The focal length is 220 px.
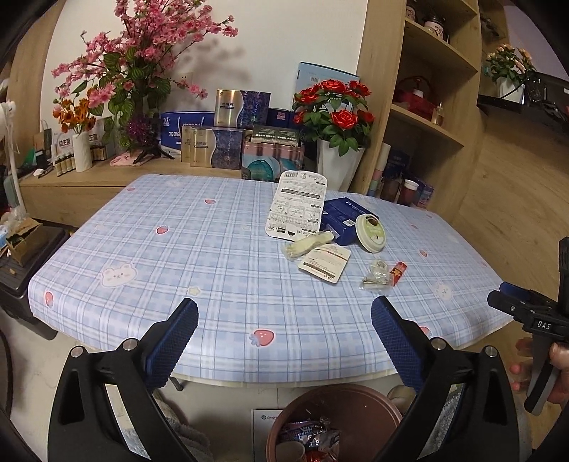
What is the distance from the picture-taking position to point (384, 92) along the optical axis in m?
0.568

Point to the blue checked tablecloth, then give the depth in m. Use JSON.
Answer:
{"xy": [213, 249], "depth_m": 0.373}

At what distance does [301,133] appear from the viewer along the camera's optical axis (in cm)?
75.4

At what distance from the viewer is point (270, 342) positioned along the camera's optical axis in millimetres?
242

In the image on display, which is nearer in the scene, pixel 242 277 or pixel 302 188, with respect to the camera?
pixel 242 277

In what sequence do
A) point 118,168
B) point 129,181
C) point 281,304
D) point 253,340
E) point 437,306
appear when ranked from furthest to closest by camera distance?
point 118,168
point 129,181
point 437,306
point 281,304
point 253,340

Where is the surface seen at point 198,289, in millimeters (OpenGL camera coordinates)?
(-121, -77, -292)

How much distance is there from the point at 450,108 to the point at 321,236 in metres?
0.937

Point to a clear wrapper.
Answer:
[375,279]

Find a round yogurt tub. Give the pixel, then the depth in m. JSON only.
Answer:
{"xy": [371, 233], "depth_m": 0.435}

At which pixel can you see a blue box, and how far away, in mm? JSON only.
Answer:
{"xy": [347, 217], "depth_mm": 480}

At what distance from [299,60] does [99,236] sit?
1.016 m

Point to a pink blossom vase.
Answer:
(142, 53)

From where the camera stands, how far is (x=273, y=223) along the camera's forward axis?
446 mm

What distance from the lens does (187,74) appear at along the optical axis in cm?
75.9

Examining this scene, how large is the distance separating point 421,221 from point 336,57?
0.822 meters

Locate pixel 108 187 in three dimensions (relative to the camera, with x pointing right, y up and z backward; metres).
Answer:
(-0.677, 0.189, -0.638)

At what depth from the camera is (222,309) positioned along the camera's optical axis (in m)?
0.273

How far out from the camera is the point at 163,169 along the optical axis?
762 mm

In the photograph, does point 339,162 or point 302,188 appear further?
point 339,162

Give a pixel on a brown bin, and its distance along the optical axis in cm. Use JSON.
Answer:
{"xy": [356, 402], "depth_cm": 34.4}

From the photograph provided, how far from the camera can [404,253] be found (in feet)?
1.537

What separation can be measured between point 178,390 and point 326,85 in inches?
41.30
